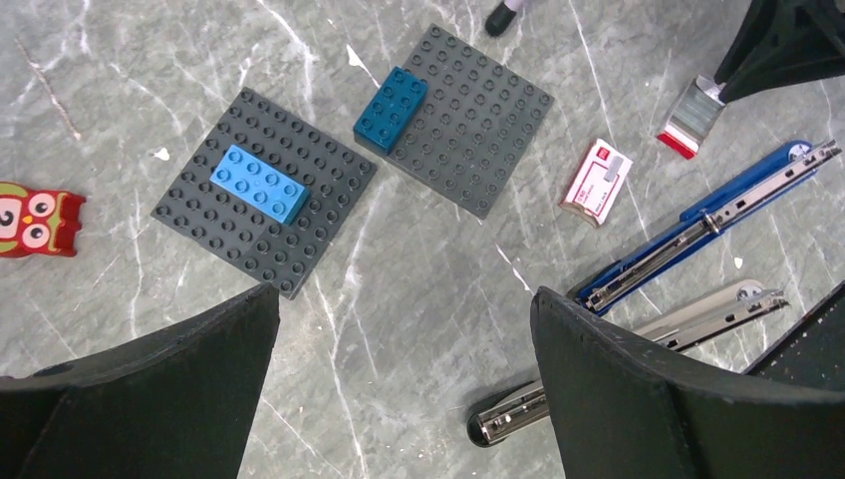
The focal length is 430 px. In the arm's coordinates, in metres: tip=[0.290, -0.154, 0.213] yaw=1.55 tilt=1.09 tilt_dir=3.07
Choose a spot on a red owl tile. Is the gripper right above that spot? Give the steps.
Red owl tile: at (39, 221)
Where the gripper would land: (390, 312)
Error right in the image ≈ -0.260 m
Error up in the image ≈ 0.063 m
Image right, in the arm's axes = (cos(yaw), sin(yaw)) = (cos(1.55), sin(1.55)) = (0.021, 1.000)
Image up, in the arm's axes = (-sin(yaw), cos(yaw)) = (-1.000, 0.021)
Move = error right × image right + error up × image up = -0.260 × (0.021, 1.000) + 0.063 × (-1.000, 0.021) = (-0.068, -0.259) m
Target = tip + move = (0.290, -0.154) + (-0.068, -0.259) = (0.222, -0.413) m
Distance to move = √((-0.068)² + (-0.259)²) = 0.268 m
Lined up (within 0.02 m)? 0.268 ≥ 0.02, so no
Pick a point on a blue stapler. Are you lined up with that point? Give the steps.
Blue stapler: at (698, 235)
Where the gripper would land: (390, 312)
Error right in the image ≈ 0.254 m
Error up in the image ≈ 0.065 m
Image right, in the arm's axes = (cos(yaw), sin(yaw)) = (cos(1.55), sin(1.55)) = (0.021, 1.000)
Image up, in the arm's axes = (-sin(yaw), cos(yaw)) = (-1.000, 0.021)
Move = error right × image right + error up × image up = 0.254 × (0.021, 1.000) + 0.065 × (-1.000, 0.021) = (-0.060, 0.255) m
Target = tip + move = (0.290, -0.154) + (-0.060, 0.255) = (0.230, 0.101) m
Distance to move = √((-0.060)² + 0.255²) = 0.262 m
Lined up (within 0.02 m)? 0.262 ≥ 0.02, so no
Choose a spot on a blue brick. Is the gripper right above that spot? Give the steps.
Blue brick: at (258, 182)
Where the gripper would land: (390, 312)
Error right in the image ≈ -0.101 m
Error up in the image ≈ 0.094 m
Image right, in the arm's axes = (cos(yaw), sin(yaw)) = (cos(1.55), sin(1.55)) = (0.021, 1.000)
Image up, in the arm's axes = (-sin(yaw), cos(yaw)) = (-1.000, 0.021)
Move = error right × image right + error up × image up = -0.101 × (0.021, 1.000) + 0.094 × (-1.000, 0.021) = (-0.096, -0.099) m
Target = tip + move = (0.290, -0.154) + (-0.096, -0.099) = (0.194, -0.253) m
Distance to move = √((-0.096)² + (-0.099)²) = 0.138 m
Lined up (within 0.02 m)? 0.138 ≥ 0.02, so no
